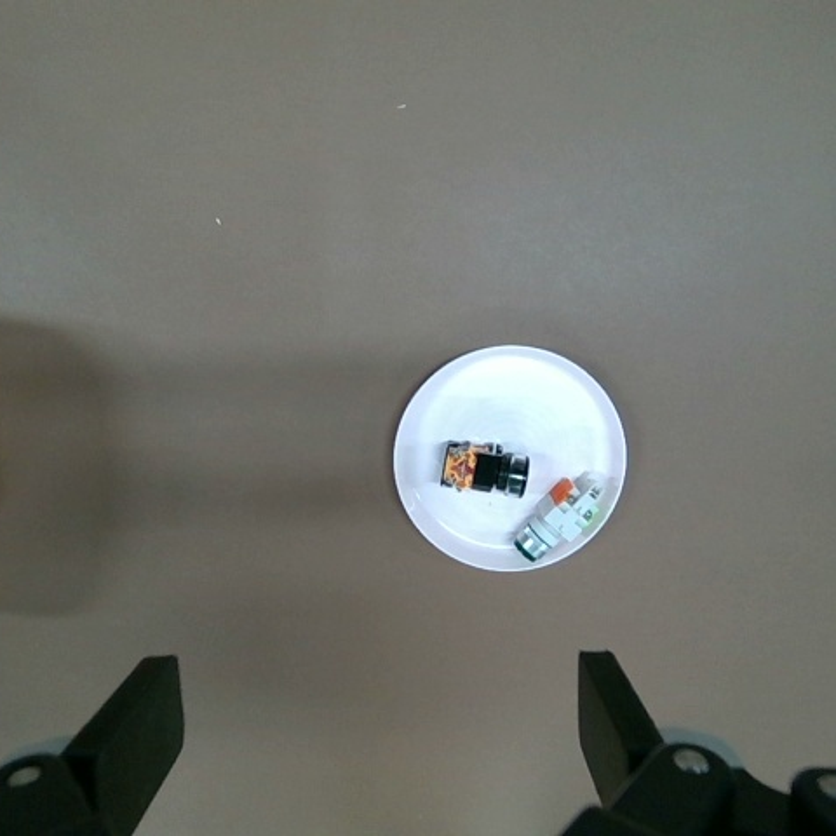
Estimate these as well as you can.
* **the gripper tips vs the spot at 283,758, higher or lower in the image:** higher
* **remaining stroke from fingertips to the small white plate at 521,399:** 384 mm
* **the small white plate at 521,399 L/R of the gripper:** right
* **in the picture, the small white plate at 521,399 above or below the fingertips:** above
